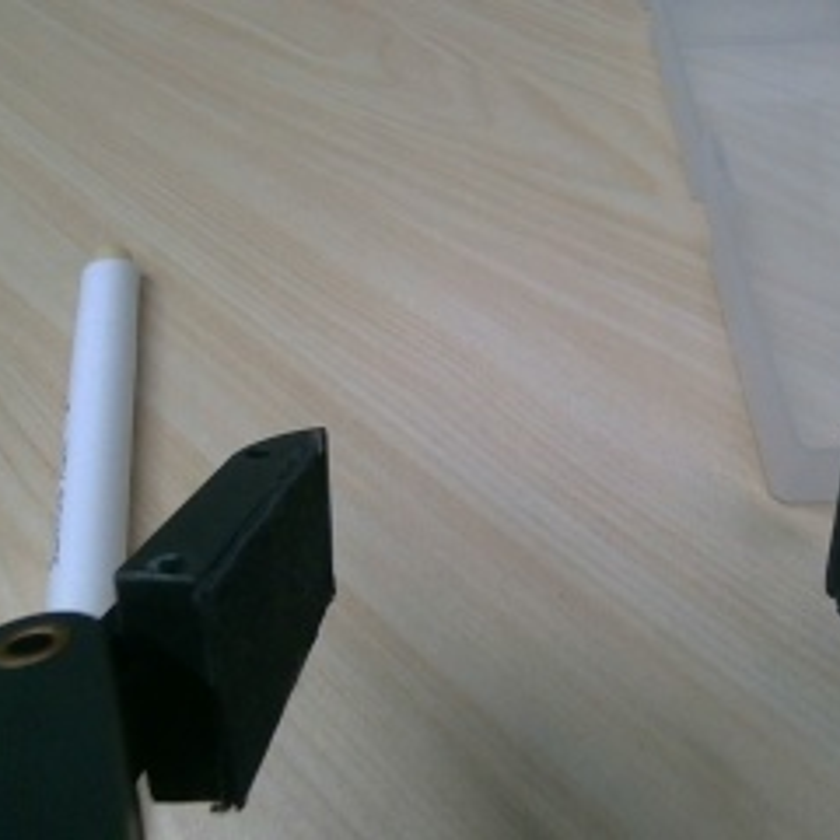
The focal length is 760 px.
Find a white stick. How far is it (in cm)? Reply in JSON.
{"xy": [103, 358], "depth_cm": 16.6}
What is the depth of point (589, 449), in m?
0.159
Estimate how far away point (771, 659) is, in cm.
13.2
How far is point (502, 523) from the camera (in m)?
0.150
